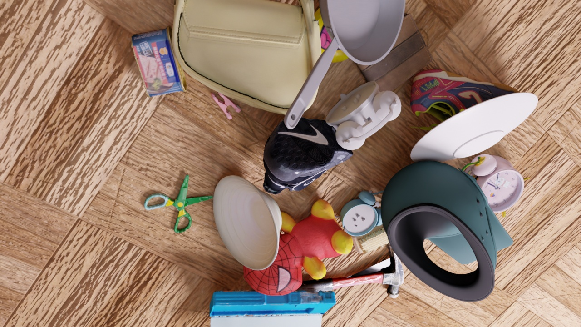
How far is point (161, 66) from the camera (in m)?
0.616
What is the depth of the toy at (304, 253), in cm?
80.4
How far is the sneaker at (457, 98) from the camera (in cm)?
76.5
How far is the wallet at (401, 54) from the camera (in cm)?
72.7
